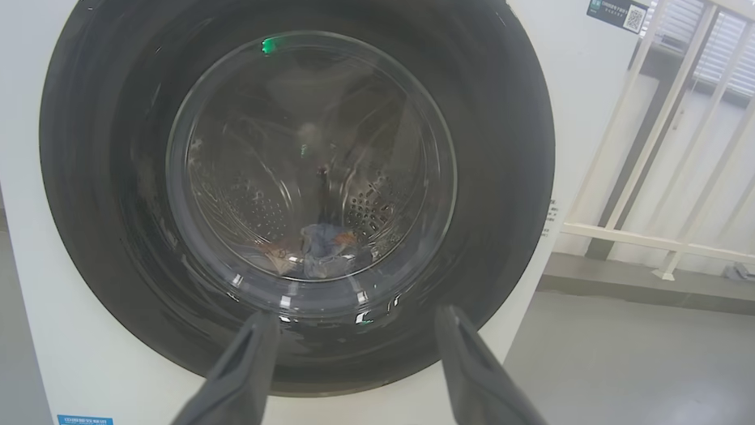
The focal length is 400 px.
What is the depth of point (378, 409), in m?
0.536
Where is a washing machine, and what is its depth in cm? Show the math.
Position in the image: (298, 135)
Edge pixels: (7, 218), (561, 218)
Span in the image = 561 - 7 = 554 px
True span ≈ 56.5 cm
Distance = focal length * true span / span in the image = 400 * 56.5 / 554 = 40.8 cm
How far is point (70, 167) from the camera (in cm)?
31.0
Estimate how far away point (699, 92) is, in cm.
114.3
